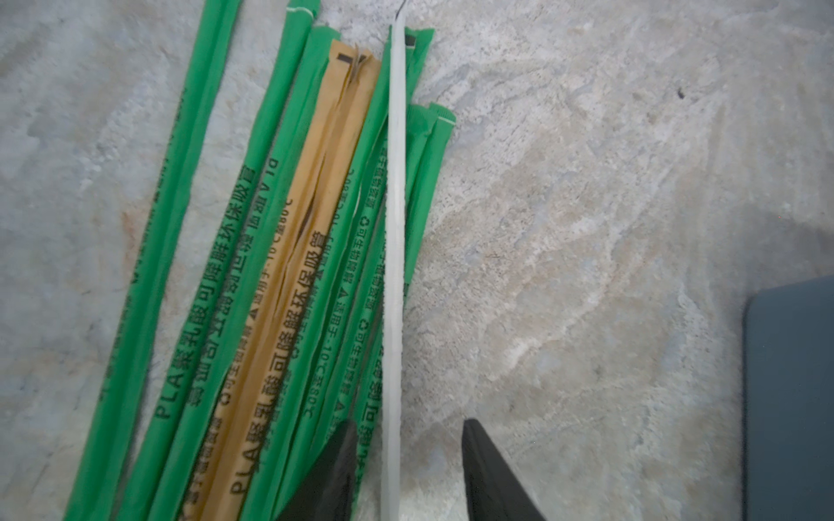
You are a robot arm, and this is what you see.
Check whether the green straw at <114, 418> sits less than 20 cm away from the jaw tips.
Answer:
yes
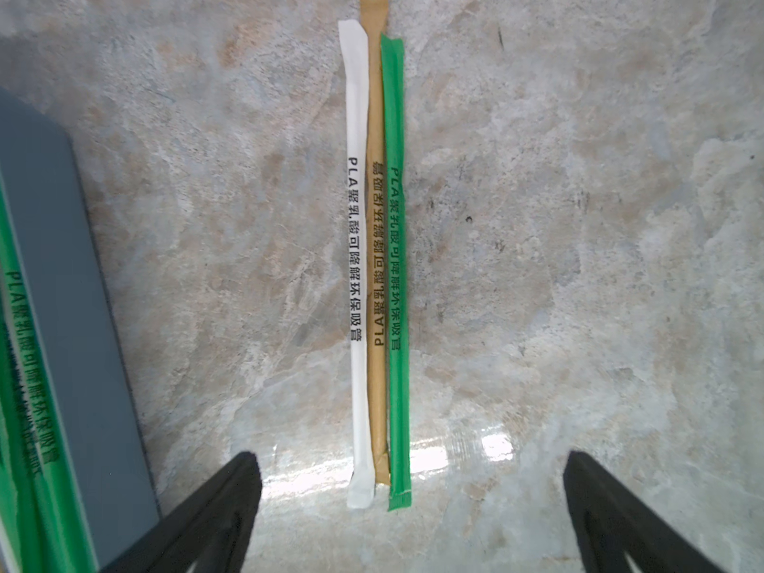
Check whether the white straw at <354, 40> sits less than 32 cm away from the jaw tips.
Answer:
yes
